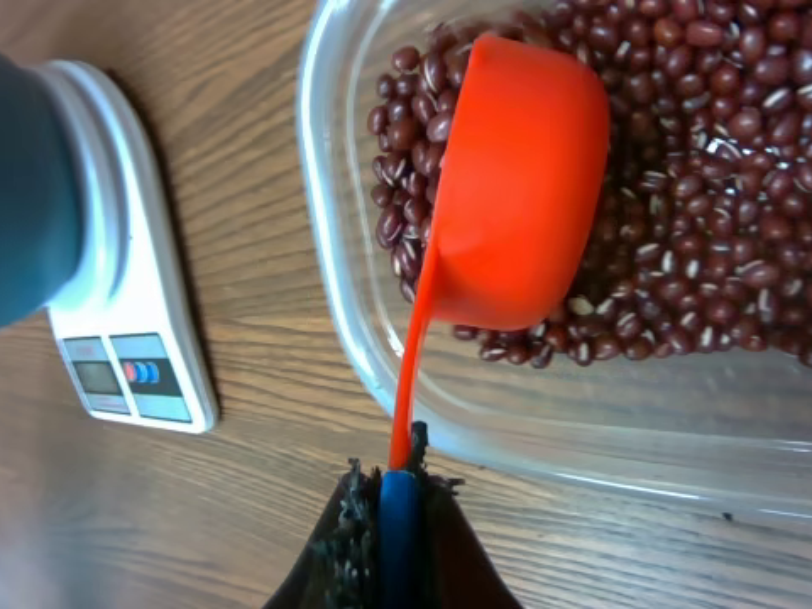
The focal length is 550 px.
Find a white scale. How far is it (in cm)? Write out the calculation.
Position in the image: (119, 307)
Opposite edges: (59, 61), (149, 426)
Apparent size = √((149 − 59)² + (426 − 61)²) = 376 px
Actual size ≈ 21.3 cm
Depth = focal length × actual size / apparent size = 550 × 21.3 / 376 = 31.2 cm
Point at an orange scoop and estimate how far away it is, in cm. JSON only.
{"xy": [528, 137], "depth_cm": 10.6}
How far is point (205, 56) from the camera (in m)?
0.261
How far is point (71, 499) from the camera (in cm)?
49.6
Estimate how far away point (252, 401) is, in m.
0.294
